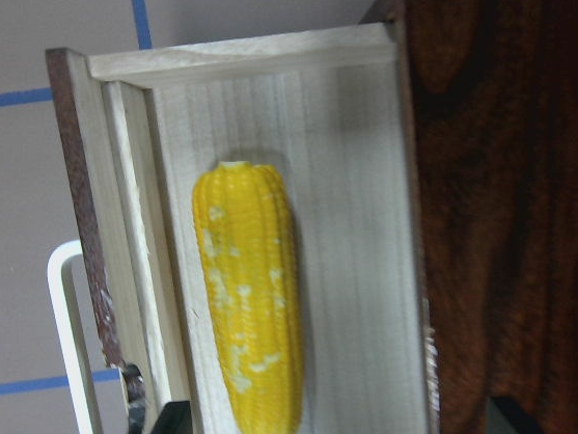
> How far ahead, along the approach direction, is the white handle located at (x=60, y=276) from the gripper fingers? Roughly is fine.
3 in
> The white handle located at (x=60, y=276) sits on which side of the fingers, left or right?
left
